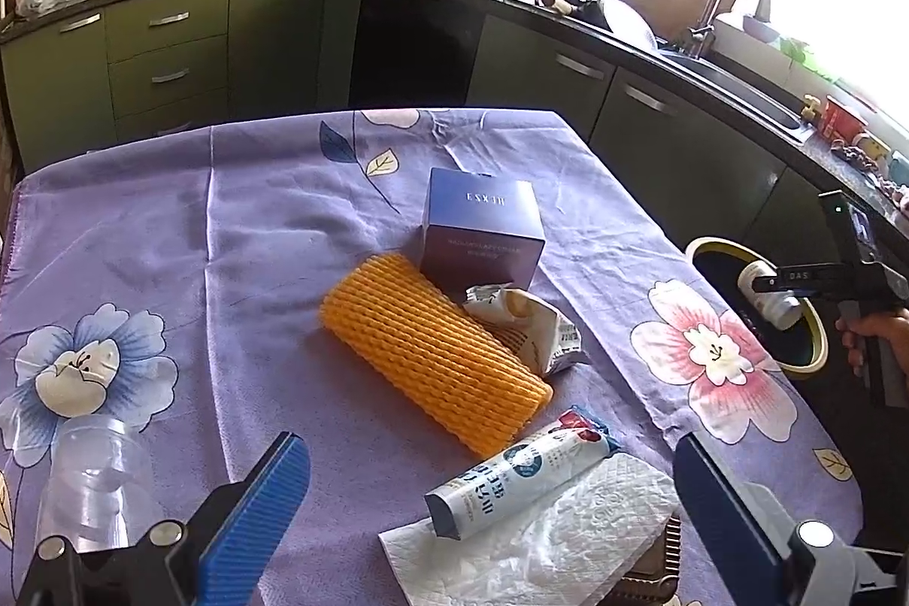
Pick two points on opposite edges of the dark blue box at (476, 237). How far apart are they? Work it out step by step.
Actual span ≈ 7.9 cm
Edges: (422, 230), (544, 246)
Span in the image = √((544 − 422)² + (246 − 230)²) = 123 px
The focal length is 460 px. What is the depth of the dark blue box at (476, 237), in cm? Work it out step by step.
Depth = focal length × actual span / span in the image = 460 × 7.9 / 123 = 29.5 cm
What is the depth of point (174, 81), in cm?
120.8
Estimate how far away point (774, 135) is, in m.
0.681
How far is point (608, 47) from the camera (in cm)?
83.5
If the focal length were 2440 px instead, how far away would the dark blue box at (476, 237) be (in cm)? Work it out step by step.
Depth = focal length × actual span / span in the image = 2440 × 7.9 / 123 = 156.7 cm
